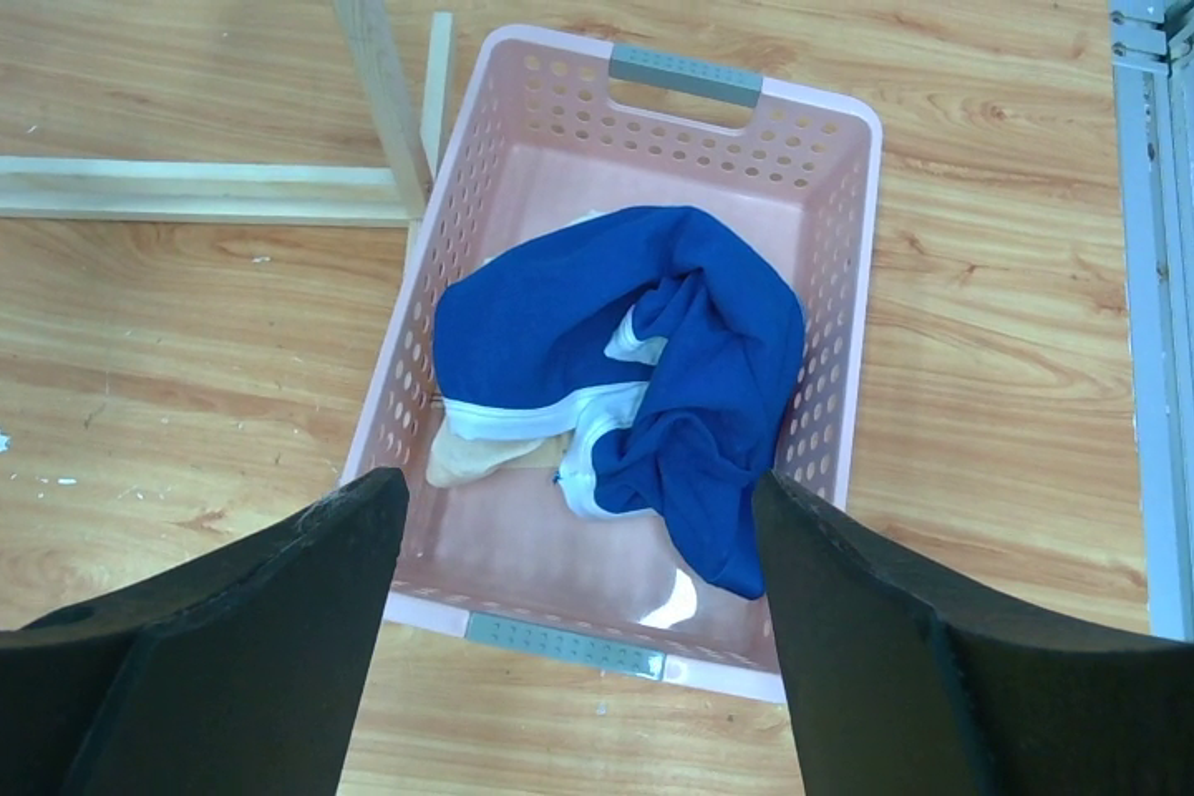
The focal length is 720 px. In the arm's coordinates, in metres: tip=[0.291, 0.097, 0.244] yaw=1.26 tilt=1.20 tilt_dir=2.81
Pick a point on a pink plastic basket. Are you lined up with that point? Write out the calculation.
Pink plastic basket: pixel (563, 153)
Going straight down, the gripper lands at: (565, 576)
Error right in the picture: about -0.007 m
Error up in the picture: about 0.252 m
Picture right, in the arm's axes = (cos(yaw), sin(yaw)) = (cos(1.26), sin(1.26)) = (0.306, 0.952)
Picture up, in the arm's axes = (-sin(yaw), cos(yaw)) = (-0.952, 0.306)
Move = error right * picture right + error up * picture up = -0.007 * (0.306, 0.952) + 0.252 * (-0.952, 0.306) = (-0.242, 0.070) m
New position = tip + move = (0.291, 0.097) + (-0.242, 0.070) = (0.049, 0.167) m
Distance to move = sqrt((-0.242)^2 + 0.070^2) = 0.252 m
Lined up (within 0.02 m)? 0.252 >= 0.02, so no
